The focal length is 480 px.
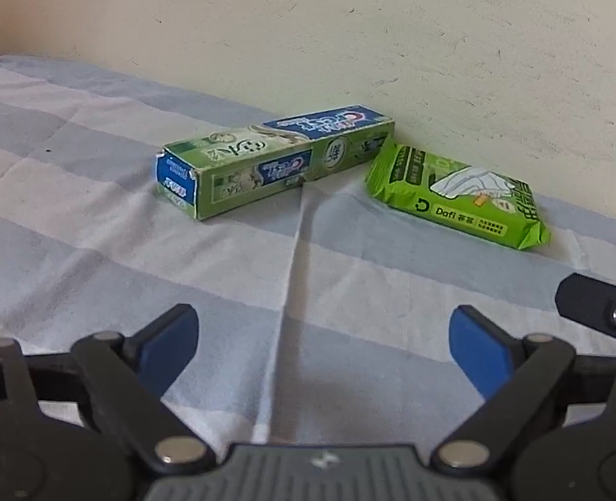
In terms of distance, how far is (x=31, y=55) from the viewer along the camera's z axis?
41.8 centimetres

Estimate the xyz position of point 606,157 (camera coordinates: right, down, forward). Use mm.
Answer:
(277, -80, 378)

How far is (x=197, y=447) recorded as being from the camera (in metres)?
0.07

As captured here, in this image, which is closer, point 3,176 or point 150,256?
point 150,256

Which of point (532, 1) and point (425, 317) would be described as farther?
point (532, 1)

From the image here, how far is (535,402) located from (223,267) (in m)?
0.18

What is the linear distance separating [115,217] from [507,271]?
237mm

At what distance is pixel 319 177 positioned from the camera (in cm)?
33.1

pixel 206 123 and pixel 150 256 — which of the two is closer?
pixel 150 256

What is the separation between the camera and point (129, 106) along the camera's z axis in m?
0.36

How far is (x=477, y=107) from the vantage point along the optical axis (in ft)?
1.24

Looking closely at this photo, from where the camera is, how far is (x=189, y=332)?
12.8 centimetres

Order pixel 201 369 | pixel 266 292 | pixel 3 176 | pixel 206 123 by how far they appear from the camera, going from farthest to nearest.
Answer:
pixel 206 123
pixel 3 176
pixel 266 292
pixel 201 369

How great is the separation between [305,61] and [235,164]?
17.0 centimetres

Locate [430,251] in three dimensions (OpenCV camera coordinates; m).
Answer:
(0.074, 0.001, 0.286)

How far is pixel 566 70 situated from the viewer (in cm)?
34.1

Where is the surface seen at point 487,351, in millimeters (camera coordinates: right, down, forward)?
(43, 25, 110)

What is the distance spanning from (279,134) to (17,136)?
0.19 metres

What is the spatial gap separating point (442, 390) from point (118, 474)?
170mm

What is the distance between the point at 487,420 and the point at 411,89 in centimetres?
35.7

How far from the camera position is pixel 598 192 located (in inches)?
15.73

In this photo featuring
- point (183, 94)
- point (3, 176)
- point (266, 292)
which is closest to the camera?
point (266, 292)

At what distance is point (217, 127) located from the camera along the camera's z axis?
0.36 meters
